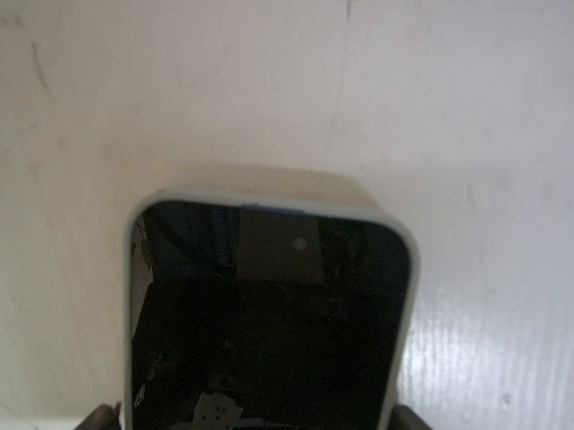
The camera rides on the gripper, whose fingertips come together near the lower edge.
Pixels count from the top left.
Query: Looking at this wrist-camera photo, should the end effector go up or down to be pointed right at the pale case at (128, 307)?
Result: up
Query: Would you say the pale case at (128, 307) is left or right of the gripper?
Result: left
